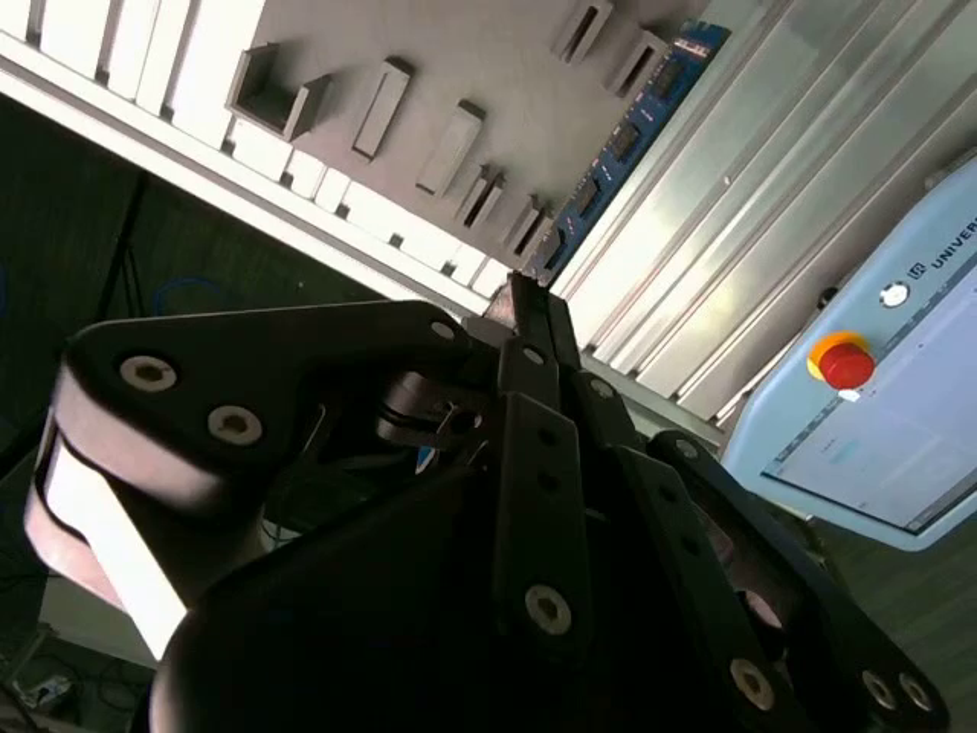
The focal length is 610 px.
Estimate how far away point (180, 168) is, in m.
0.386
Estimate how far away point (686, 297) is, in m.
0.417
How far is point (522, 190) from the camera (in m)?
0.377
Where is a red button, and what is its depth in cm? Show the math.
Position in the image: (846, 365)
Edge pixels: (830, 350), (863, 383)
Size in the image = √((863 - 830)² + (383 - 350)²) = 47 px
True size ≈ 2.9 cm
Depth = focal length · true size / size in the image = 610 · 2.9 / 47 = 37.6 cm
